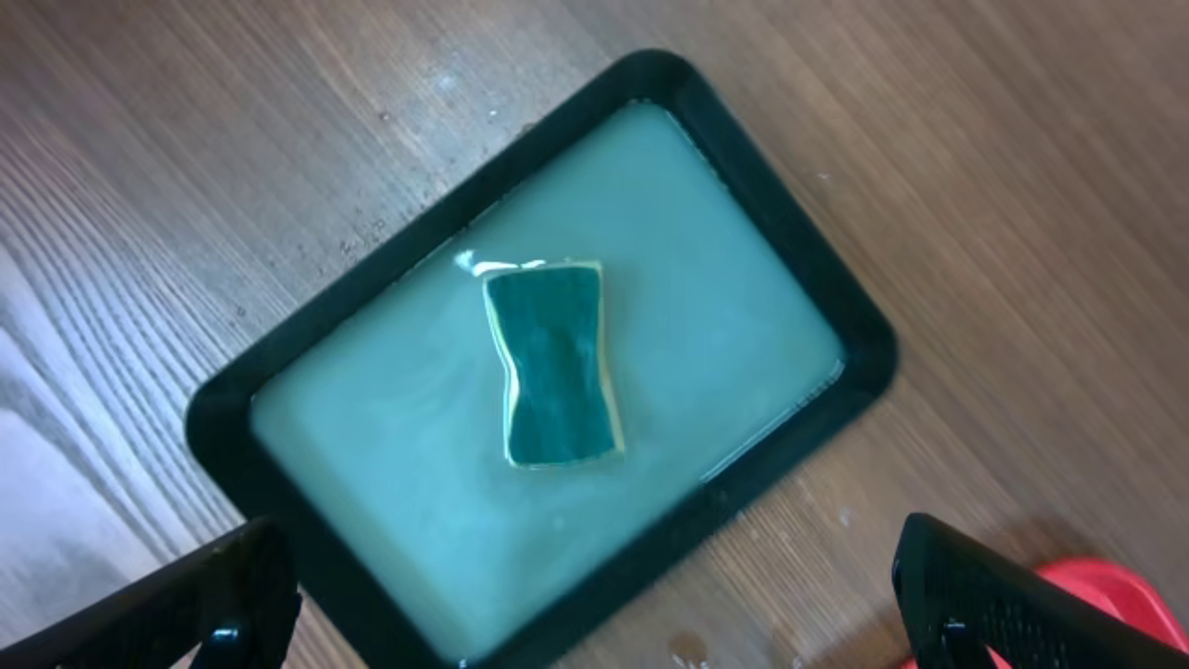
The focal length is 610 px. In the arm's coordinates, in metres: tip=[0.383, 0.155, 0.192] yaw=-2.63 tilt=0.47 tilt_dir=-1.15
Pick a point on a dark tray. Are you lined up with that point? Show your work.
Dark tray: at (654, 77)
Where the gripper would land: (572, 415)
Error right in the image ≈ 0.040 m
Error up in the image ≈ 0.165 m
Image right, in the arm's axes = (cos(yaw), sin(yaw)) = (cos(-2.63), sin(-2.63)) = (-0.872, -0.490)
Image up, in the arm's axes = (-sin(yaw), cos(yaw)) = (0.490, -0.872)
Move = error right * image right + error up * image up = 0.040 * (-0.872, -0.490) + 0.165 * (0.490, -0.872) = (0.046, -0.163) m
New position = tip + move = (0.383, 0.155) + (0.046, -0.163) = (0.429, -0.008) m
Length of the move = sqrt(0.046^2 + (-0.163)^2) = 0.169 m
Lined up (within 0.02 m)? 0.169 >= 0.02, so no
